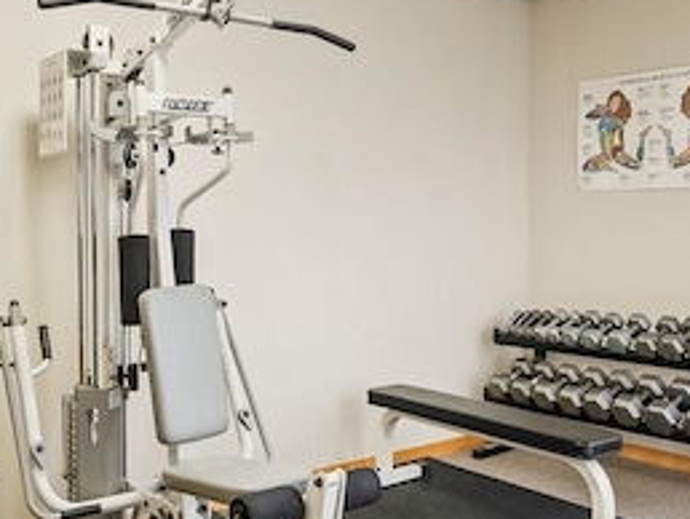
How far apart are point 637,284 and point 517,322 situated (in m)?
0.62

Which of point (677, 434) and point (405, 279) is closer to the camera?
point (677, 434)

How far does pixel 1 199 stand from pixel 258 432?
4.09 feet

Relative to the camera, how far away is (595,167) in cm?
472

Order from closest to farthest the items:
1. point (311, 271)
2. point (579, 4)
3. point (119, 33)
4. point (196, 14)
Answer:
point (196, 14)
point (119, 33)
point (311, 271)
point (579, 4)

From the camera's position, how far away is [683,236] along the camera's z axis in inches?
173

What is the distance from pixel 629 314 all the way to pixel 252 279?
78.9 inches

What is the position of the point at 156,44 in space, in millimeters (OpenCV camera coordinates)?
(-588, -663, 2688)

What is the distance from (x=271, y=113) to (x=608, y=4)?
1.96 metres

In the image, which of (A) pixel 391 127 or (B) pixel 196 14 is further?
(A) pixel 391 127

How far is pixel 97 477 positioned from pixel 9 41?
159 cm

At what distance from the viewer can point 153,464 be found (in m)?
3.49

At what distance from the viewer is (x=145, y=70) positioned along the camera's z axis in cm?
281

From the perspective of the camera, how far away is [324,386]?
4.10 meters

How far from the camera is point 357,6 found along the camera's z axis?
13.8ft

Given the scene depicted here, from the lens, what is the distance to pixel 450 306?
4663mm

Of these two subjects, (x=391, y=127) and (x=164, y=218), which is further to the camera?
(x=391, y=127)

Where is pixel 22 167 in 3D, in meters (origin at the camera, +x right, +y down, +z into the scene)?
(-1.18, -0.34, 3.13)

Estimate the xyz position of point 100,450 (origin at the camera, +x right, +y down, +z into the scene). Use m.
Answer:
(-0.81, 0.63, 2.82)

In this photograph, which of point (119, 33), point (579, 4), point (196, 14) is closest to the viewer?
point (196, 14)

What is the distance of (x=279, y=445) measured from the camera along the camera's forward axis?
3966 mm

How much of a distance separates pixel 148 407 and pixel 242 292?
648 mm

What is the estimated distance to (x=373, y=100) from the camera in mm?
4281
